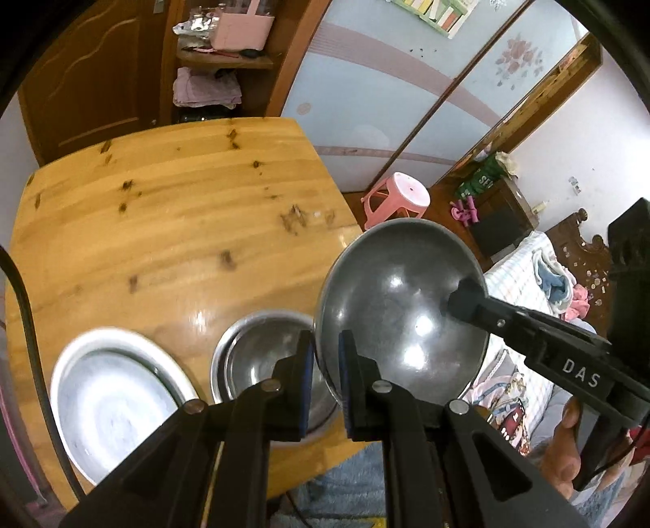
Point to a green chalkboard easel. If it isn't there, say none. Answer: none
Find a wooden table and give the pixel. If it isn't there, say none. Answer: (163, 228)
